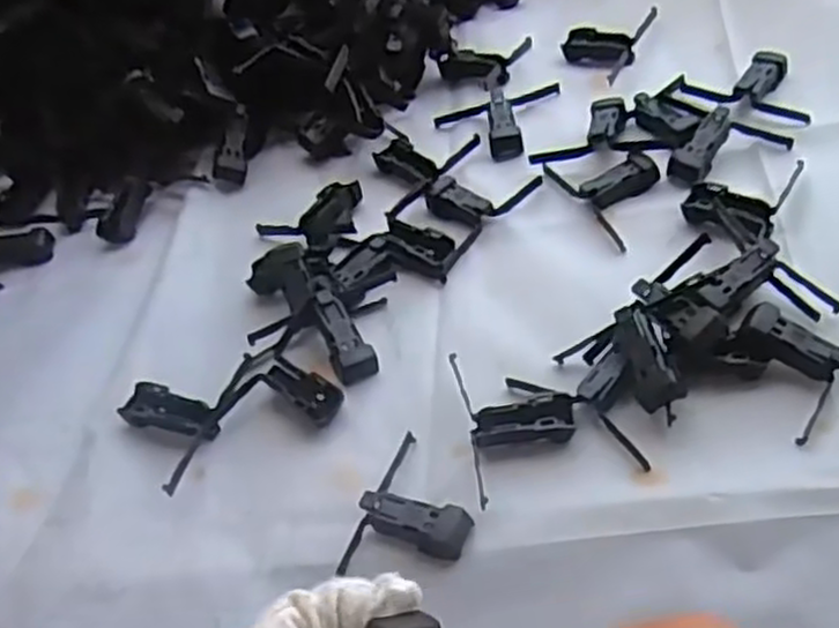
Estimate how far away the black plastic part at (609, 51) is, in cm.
56.7
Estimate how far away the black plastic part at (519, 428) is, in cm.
39.5
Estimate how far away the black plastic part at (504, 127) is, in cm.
53.3
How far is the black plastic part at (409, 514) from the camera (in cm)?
37.4
